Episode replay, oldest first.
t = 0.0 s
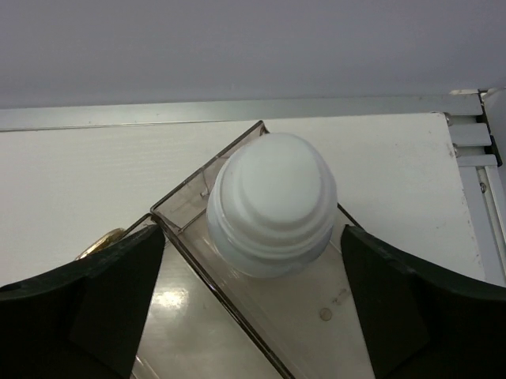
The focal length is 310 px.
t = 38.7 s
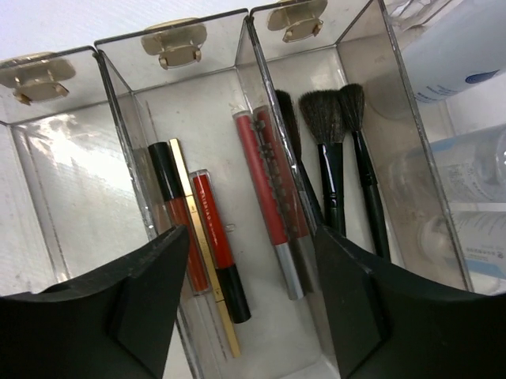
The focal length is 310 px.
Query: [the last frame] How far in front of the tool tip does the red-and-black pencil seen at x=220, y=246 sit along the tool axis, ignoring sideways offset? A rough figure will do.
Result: ~23 millimetres
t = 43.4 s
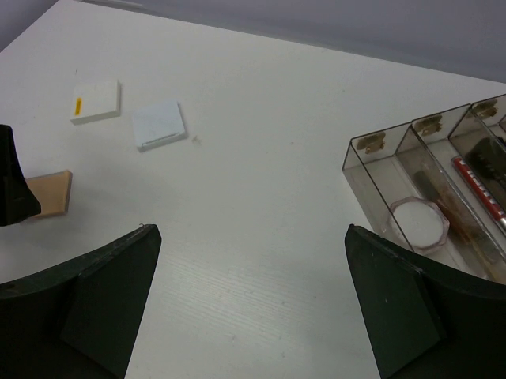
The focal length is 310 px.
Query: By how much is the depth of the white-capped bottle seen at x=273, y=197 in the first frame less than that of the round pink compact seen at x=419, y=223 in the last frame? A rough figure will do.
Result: 273 millimetres
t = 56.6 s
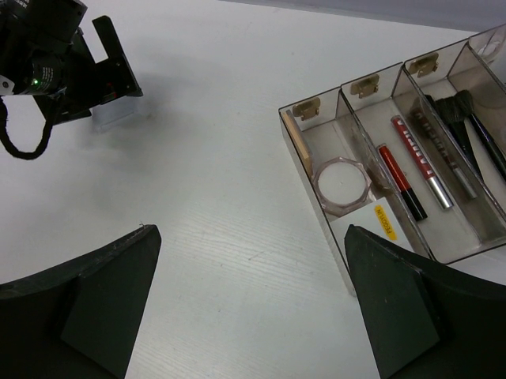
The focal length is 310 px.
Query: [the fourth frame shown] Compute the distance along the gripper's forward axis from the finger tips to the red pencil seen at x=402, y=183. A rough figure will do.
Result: ~165 millimetres
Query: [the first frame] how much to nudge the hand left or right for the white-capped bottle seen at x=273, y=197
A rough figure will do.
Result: 5 millimetres right
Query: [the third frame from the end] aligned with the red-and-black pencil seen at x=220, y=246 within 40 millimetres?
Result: no
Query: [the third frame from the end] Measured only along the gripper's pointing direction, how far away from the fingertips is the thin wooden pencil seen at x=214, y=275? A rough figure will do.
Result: ~10 millimetres
